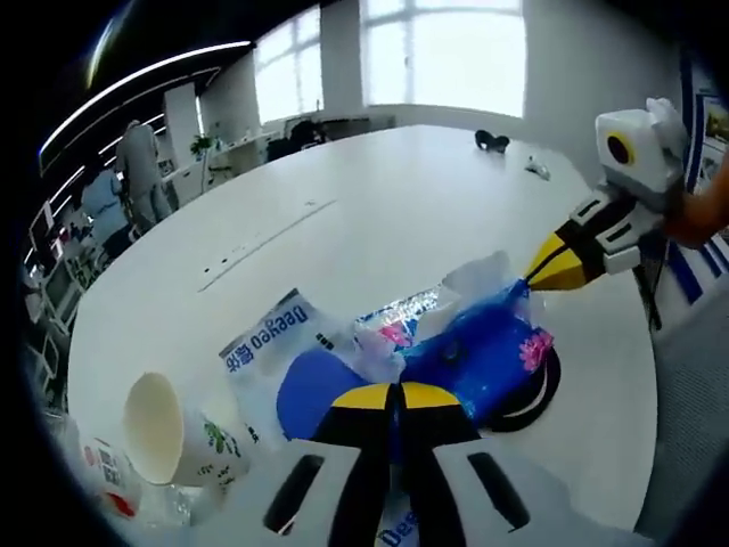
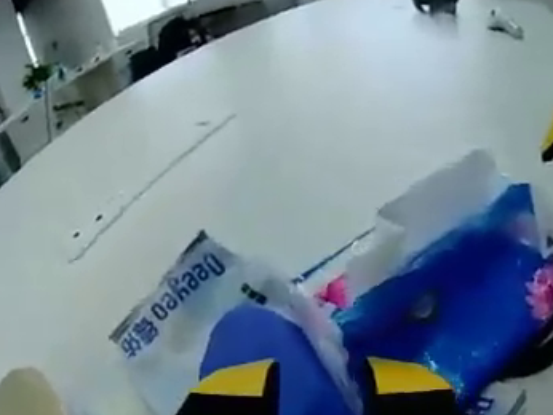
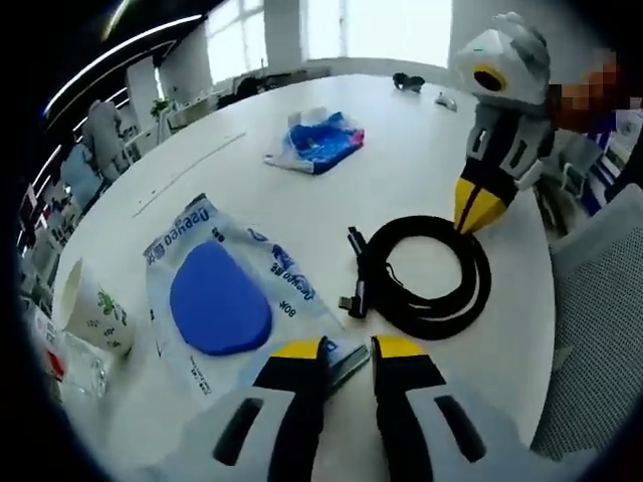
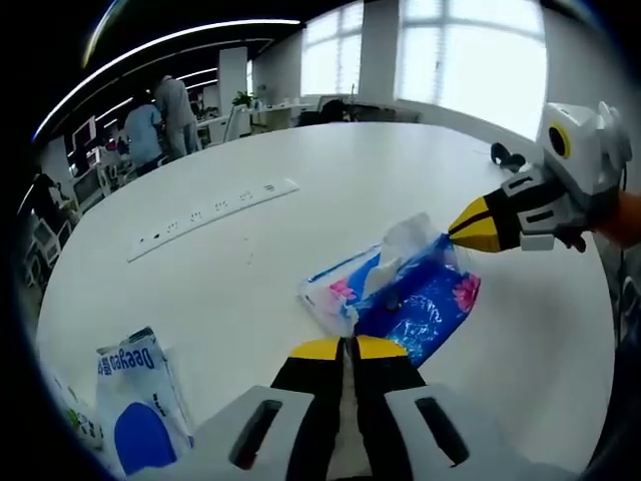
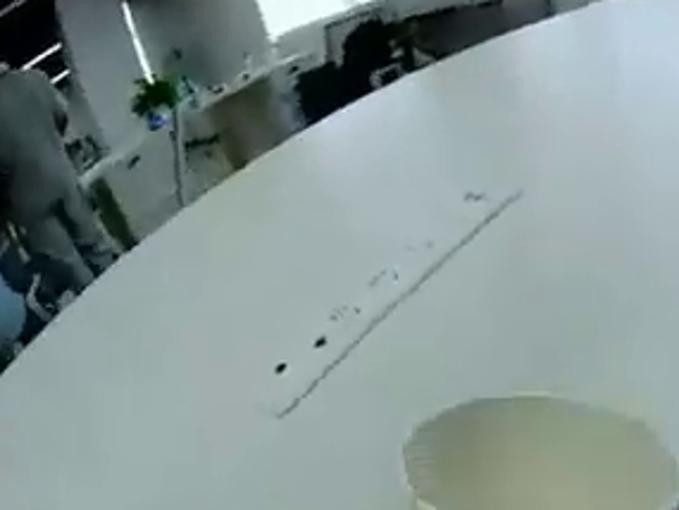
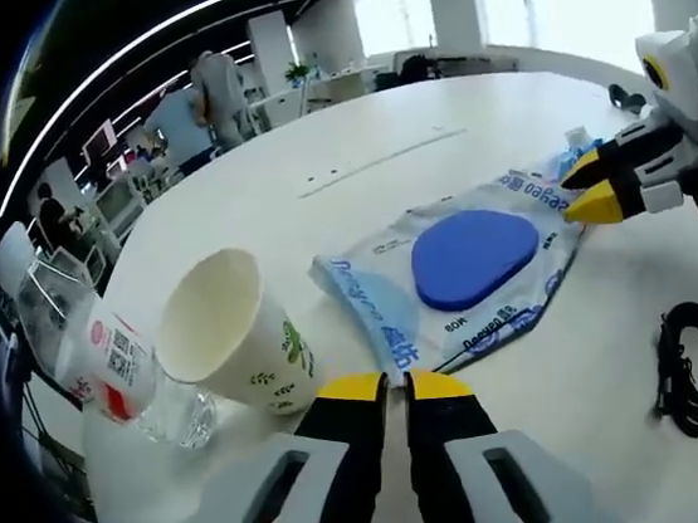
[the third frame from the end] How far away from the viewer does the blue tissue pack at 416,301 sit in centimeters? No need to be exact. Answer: 15 cm
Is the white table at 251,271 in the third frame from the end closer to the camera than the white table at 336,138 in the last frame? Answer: yes
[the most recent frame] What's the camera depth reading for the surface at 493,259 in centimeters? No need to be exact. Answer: 16 cm
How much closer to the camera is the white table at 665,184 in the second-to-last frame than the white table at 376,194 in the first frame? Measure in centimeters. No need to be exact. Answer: 10 cm
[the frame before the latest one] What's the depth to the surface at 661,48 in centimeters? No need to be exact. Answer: 72 cm
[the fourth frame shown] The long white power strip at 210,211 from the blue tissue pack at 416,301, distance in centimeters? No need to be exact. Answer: 29 cm
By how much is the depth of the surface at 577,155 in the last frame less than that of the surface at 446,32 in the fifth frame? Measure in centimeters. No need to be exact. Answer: 232 cm
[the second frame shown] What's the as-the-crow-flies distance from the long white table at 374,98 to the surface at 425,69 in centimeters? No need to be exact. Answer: 13 cm
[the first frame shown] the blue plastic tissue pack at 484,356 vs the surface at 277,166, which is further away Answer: the surface at 277,166
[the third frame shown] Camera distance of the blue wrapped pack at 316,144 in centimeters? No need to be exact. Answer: 27 cm
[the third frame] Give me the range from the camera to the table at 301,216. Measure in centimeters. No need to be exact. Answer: 20 cm
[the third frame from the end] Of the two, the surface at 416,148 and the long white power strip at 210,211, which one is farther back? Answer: the surface at 416,148
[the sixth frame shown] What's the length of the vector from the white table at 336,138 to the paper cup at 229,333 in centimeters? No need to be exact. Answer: 45 cm
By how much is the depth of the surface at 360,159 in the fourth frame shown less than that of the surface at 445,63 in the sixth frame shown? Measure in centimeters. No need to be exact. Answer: 149 cm
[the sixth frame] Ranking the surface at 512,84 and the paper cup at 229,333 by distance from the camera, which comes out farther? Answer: the surface at 512,84
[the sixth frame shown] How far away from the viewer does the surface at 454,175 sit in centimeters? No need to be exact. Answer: 27 cm
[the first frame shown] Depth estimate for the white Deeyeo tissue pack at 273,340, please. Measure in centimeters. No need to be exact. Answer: 19 cm
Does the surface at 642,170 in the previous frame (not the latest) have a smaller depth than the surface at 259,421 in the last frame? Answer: no
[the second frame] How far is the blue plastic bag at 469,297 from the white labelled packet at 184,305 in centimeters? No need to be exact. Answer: 16 cm
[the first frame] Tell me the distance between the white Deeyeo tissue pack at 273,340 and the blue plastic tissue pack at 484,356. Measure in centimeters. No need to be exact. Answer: 17 cm
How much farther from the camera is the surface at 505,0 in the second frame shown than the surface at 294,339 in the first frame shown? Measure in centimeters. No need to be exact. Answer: 76 cm
